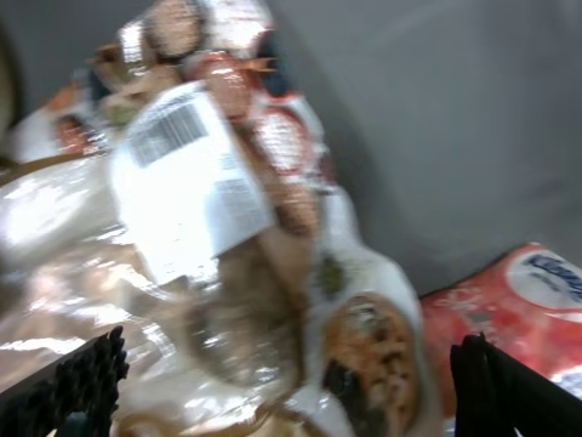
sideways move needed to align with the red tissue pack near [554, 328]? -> right by 8.0 cm
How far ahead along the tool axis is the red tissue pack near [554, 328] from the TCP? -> 1.9 cm
